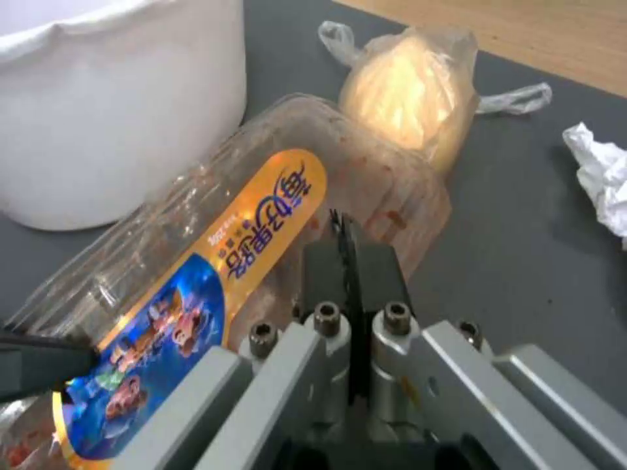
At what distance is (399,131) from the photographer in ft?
0.577

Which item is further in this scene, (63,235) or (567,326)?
(63,235)

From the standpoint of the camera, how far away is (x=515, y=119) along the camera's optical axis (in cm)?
22.7

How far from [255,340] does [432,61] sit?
0.512 ft

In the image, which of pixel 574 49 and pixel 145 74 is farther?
pixel 574 49

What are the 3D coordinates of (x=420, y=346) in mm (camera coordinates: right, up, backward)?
(26, -21, -79)

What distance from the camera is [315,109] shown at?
0.184m

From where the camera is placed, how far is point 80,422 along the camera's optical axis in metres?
0.117

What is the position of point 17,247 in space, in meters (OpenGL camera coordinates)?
(-0.193, -0.006, -0.205)

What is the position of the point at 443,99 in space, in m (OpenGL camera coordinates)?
(0.071, 0.056, -0.176)

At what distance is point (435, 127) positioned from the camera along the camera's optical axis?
0.175m

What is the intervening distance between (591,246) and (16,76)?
0.910 ft

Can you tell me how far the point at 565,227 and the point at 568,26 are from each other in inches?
8.86

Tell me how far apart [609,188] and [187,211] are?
201 mm

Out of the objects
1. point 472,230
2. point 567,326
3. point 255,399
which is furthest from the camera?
point 472,230

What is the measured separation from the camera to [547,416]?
65 millimetres

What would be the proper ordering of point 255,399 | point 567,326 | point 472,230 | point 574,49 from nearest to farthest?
1. point 255,399
2. point 567,326
3. point 472,230
4. point 574,49

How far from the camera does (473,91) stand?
0.188m

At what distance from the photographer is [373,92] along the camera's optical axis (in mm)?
183

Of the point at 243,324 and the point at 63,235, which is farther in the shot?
the point at 63,235

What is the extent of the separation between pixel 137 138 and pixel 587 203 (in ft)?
0.841

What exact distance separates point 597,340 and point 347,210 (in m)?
0.119

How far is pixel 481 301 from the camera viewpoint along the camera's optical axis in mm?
156
